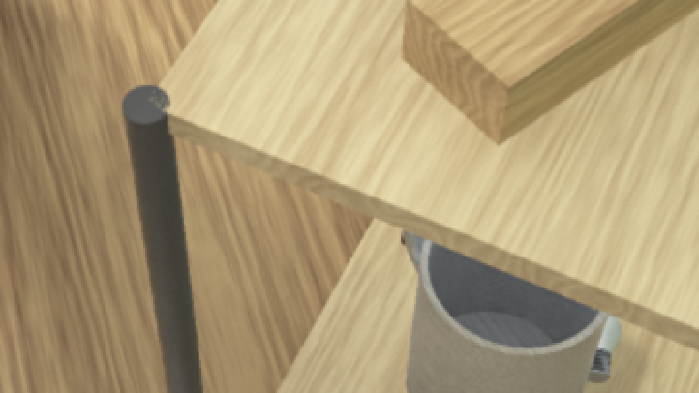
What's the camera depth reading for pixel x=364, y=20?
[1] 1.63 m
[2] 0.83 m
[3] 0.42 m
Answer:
3
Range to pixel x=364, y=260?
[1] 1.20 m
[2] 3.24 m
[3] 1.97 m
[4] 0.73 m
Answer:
4
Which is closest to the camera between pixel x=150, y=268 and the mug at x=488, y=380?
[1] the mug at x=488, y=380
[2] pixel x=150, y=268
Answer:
2
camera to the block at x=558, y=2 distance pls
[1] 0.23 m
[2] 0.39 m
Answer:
2
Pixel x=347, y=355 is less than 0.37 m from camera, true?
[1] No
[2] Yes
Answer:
1
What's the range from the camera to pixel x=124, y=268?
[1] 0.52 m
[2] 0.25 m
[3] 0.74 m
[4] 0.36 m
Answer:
3
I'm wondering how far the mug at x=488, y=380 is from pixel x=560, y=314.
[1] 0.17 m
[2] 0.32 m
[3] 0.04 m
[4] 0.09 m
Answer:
4
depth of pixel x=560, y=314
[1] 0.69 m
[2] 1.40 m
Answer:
1
